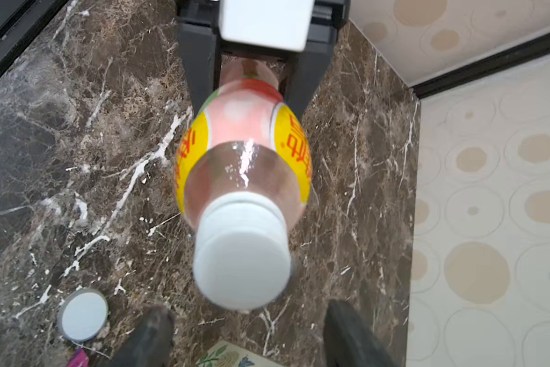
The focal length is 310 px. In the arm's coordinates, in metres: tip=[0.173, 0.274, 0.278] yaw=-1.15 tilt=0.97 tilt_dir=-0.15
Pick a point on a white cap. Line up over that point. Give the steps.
White cap: at (243, 259)
Spot straight below the gripper: (246, 317)
Offset right in the picture ≈ -0.006 m
Offset up in the picture ≈ 0.016 m
Picture right, in the arm's axes = (cos(yaw), sin(yaw)) = (cos(-1.15), sin(-1.15)) = (0.408, -0.913)
Picture up, in the arm's axes = (-sin(yaw), cos(yaw)) = (0.913, 0.408)
Move = offset right × picture right + offset up × picture up = -0.006 × (0.408, -0.913) + 0.016 × (0.913, 0.408) = (0.012, 0.012) m
New position = tip + move = (0.173, 0.274) + (0.012, 0.012) = (0.185, 0.286) m
Distance to move = √(0.012² + 0.012²) = 0.017 m
Already lined up (within 0.02 m)? 0.017 < 0.02, so yes
